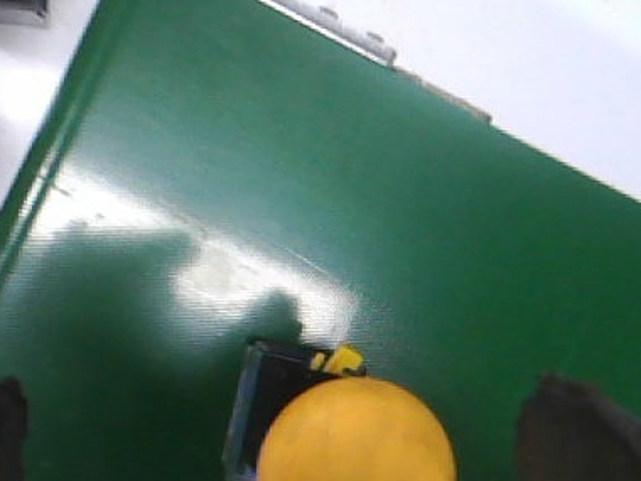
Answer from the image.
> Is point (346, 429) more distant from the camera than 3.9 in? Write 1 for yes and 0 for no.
1
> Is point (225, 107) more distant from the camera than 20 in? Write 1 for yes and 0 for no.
0
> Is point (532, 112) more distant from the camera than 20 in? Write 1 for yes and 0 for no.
0
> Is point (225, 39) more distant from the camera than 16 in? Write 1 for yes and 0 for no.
0
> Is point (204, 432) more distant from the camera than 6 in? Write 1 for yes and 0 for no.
1
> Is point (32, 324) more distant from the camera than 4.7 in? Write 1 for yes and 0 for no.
1
